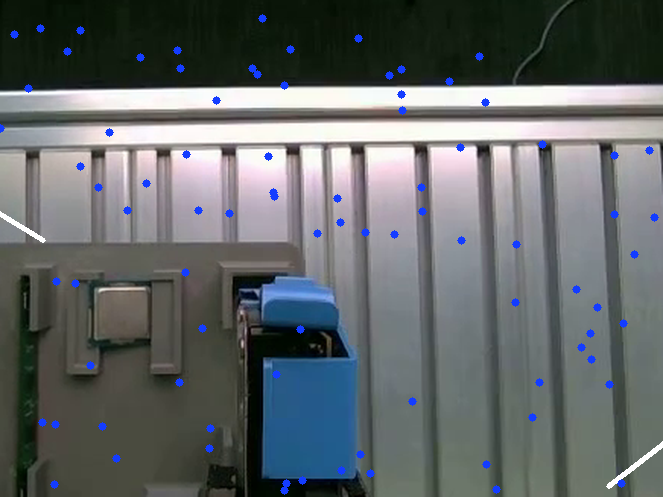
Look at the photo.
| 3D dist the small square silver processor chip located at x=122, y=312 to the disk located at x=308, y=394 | 233 mm. |
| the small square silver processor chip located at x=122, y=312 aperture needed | 31 mm. |
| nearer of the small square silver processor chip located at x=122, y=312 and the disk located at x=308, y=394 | The disk. |
